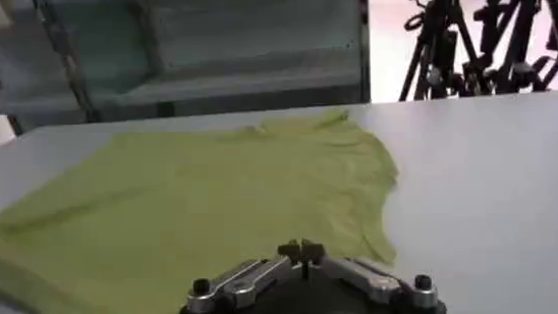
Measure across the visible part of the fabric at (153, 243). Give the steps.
True size ~ 43.0 cm
Edges: (23, 303), (378, 141)
Apparent size = sqrt((378 - 23)**2 + (303 - 141)**2) = 390 px
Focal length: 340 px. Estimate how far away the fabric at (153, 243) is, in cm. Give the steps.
Distance = focal length * true size / apparent size = 340 * 43.0 / 390 = 37.5 cm
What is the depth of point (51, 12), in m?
1.031
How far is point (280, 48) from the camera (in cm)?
140.7
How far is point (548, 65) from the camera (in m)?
1.159
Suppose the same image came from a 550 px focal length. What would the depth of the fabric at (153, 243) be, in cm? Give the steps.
Distance = focal length * true size / apparent size = 550 * 43.0 / 390 = 60.6 cm
